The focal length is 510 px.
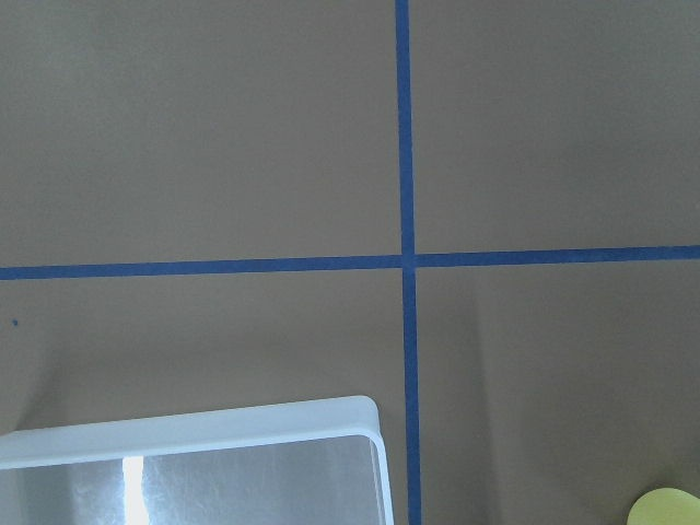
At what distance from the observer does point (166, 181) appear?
1.299ft

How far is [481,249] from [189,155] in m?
0.234

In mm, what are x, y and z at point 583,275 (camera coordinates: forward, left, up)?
(373, -171, -7)

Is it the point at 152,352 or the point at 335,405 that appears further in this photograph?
the point at 152,352

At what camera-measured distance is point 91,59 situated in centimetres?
39.8

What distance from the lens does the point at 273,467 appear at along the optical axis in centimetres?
39.2

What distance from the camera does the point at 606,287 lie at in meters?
0.372

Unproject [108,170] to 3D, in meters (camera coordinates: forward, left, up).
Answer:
(0.399, 0.190, 0.075)

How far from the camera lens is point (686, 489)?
37.0 centimetres

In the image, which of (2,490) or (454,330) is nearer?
(454,330)

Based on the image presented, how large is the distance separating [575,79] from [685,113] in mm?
81

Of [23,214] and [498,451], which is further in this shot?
[23,214]

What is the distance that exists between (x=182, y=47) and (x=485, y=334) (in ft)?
1.045

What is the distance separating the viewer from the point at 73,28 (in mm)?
399

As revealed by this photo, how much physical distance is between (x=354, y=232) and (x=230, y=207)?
9.8cm

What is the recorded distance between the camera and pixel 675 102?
0.366 meters

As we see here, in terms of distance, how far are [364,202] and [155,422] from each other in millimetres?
230

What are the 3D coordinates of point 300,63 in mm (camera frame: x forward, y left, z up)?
(386, 38, 153)

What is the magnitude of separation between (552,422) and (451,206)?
0.582 feet

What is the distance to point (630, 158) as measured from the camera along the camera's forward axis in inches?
14.52

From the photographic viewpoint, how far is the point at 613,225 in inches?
14.60
